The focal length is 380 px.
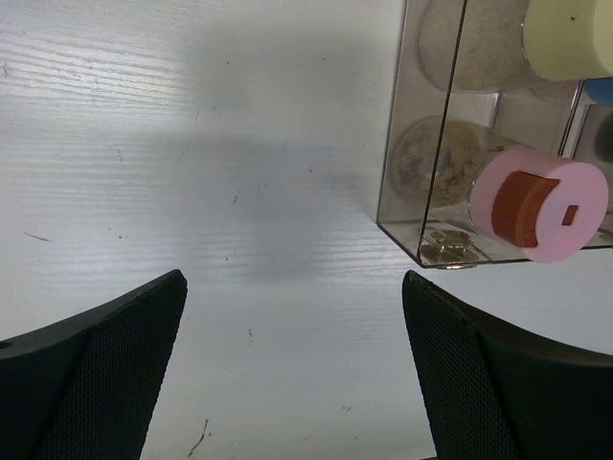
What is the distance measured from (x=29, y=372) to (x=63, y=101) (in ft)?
0.575

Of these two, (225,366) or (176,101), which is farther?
(225,366)

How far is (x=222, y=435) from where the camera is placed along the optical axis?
304 mm

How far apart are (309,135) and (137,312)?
6.16 inches

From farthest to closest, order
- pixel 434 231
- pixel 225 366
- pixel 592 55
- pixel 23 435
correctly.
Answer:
pixel 225 366, pixel 434 231, pixel 592 55, pixel 23 435

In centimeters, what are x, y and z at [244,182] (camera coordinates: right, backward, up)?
(-3.8, -23.2, 3.1)

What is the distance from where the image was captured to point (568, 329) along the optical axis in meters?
0.359

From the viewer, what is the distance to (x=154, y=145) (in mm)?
212

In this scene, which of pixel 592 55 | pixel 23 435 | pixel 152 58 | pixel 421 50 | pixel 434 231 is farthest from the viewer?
pixel 434 231

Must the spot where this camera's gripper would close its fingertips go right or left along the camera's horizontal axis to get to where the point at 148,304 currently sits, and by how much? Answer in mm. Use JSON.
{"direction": "left", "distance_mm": 43}

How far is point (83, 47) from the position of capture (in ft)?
0.616

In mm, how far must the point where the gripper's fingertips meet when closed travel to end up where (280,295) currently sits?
122

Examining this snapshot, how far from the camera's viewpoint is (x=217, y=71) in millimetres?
206

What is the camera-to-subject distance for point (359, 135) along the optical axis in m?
0.238

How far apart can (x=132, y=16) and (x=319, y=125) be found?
4.45 inches

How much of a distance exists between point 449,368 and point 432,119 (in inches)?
7.47

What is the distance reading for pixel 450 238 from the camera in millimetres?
244

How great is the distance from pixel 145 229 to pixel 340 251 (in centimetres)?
12.9

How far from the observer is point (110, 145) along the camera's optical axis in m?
0.207

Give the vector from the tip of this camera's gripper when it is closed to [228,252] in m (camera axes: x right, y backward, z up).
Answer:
(-0.045, -0.097, 0.004)

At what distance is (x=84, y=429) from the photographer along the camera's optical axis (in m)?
0.083

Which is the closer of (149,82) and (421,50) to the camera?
(149,82)

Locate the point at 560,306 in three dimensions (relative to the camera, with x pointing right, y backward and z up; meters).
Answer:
(0.235, -0.344, -0.067)

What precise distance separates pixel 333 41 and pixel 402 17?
0.145 ft

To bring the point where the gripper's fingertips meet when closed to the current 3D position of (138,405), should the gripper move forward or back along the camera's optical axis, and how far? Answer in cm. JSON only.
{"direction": "back", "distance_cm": 4.1}

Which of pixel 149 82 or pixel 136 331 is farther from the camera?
pixel 149 82

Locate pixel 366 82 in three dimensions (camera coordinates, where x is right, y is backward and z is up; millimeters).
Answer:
(36, -227, 91)
